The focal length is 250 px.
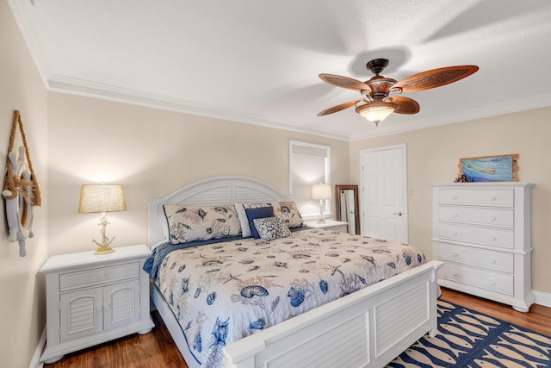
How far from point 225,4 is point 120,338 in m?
2.85

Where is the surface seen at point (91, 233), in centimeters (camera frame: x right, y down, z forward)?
(-184, 50, 255)

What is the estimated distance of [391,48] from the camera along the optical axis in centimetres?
190

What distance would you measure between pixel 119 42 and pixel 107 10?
347 millimetres

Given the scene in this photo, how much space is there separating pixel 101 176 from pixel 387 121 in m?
4.00

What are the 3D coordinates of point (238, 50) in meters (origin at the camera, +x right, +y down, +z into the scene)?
(-0.29, -1.02, 1.94)

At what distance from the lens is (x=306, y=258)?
203 centimetres

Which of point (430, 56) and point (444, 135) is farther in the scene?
point (444, 135)

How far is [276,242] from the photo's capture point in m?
2.62

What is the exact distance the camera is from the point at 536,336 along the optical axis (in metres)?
2.34

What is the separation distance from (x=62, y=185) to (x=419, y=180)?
15.1ft

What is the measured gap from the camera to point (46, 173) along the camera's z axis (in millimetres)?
2346

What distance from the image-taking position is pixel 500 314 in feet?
8.97

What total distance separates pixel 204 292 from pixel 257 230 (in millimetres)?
1301

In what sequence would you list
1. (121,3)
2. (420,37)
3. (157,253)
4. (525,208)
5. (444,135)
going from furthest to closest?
(444,135) → (525,208) → (157,253) → (420,37) → (121,3)

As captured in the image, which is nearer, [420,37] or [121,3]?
[121,3]

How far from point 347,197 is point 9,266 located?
14.8 feet

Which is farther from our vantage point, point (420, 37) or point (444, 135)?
point (444, 135)

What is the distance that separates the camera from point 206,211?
2814 mm

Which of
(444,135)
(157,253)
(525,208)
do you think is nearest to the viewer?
(157,253)

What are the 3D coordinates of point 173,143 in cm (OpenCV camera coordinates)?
(-123, -49, 306)

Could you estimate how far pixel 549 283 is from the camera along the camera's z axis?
2941 millimetres

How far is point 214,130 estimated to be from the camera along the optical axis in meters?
3.39
